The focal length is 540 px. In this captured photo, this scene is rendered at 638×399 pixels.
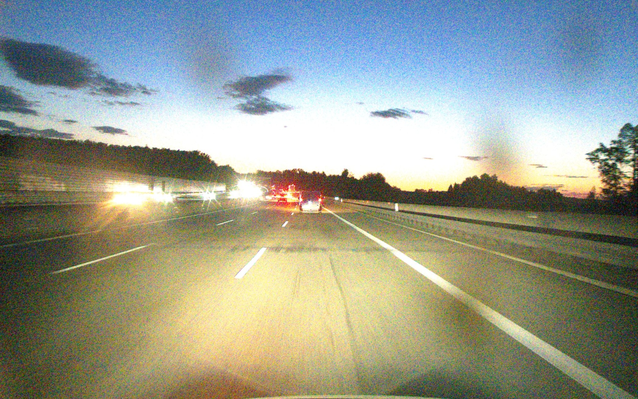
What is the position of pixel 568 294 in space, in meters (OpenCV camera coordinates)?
(4.12, 1.57, 9.04)

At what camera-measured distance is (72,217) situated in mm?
22071

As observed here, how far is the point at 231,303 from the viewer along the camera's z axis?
308 inches

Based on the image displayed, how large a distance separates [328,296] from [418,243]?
1095 centimetres

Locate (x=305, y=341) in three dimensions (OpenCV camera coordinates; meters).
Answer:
(-0.20, 1.52, 5.87)

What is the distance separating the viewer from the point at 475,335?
6.26 m

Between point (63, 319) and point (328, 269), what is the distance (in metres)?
6.00

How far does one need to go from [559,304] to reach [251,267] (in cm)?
636

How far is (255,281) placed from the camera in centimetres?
991

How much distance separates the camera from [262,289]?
9.18m

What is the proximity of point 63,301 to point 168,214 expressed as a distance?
30156 millimetres

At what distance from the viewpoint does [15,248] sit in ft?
49.0

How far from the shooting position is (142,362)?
16.3 ft

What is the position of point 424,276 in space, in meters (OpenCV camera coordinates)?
(2.07, 1.56, 11.02)

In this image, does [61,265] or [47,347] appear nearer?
[47,347]

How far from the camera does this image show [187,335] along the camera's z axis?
237 inches

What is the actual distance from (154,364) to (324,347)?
1.77m

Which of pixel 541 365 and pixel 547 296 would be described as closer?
pixel 541 365

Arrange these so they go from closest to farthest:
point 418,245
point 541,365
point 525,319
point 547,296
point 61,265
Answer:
point 541,365 → point 525,319 → point 547,296 → point 61,265 → point 418,245

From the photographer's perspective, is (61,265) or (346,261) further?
(346,261)

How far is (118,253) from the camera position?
46.3ft

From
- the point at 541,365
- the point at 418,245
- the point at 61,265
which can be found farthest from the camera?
the point at 418,245

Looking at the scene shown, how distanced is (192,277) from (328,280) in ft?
8.62
